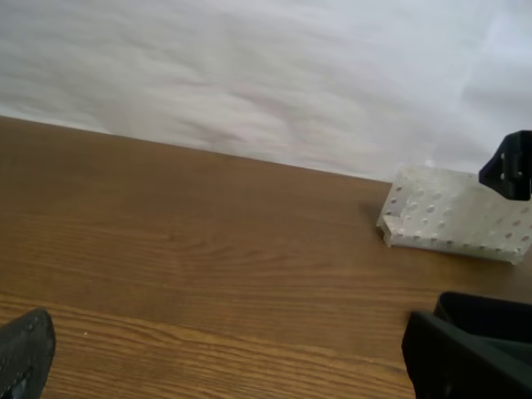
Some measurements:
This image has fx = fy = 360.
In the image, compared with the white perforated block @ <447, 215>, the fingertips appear lower.
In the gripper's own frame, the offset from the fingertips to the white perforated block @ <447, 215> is 254 millimeters to the right, 142 millimeters down and 336 millimeters forward.
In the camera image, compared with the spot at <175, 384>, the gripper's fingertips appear higher.
